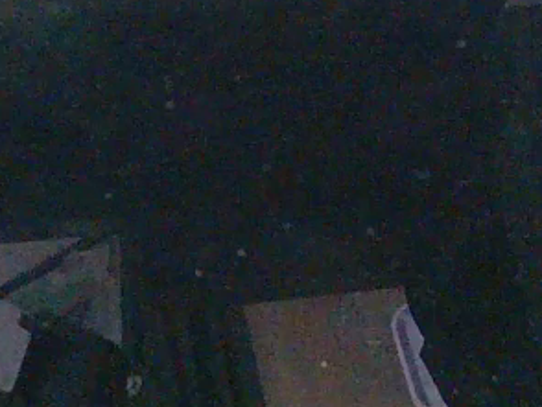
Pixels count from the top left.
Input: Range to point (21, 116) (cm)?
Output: 5.5 cm
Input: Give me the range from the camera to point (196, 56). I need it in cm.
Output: 5.3 cm
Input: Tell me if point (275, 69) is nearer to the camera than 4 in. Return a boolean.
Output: true
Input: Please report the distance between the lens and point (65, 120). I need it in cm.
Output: 5.6 cm
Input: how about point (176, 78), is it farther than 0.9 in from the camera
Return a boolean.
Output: true
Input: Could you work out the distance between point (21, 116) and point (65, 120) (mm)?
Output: 3 mm
